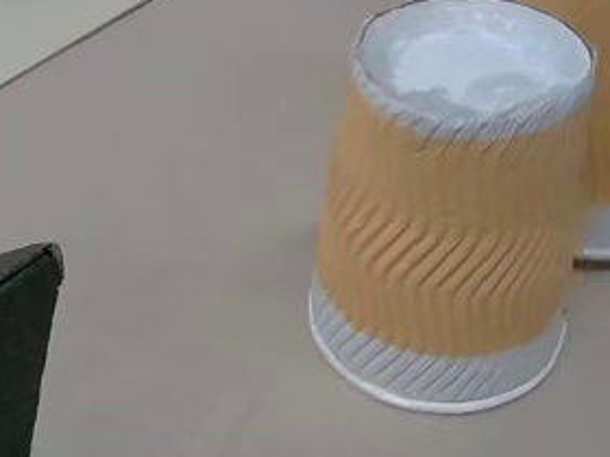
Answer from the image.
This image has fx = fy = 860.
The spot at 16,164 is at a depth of 29.5 centimeters.
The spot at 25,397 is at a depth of 9.0 centimeters.
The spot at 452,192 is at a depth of 18.5 centimeters.
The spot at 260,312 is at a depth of 24.7 centimeters.
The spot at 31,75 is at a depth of 33.4 centimeters.
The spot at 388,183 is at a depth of 19.0 centimeters.
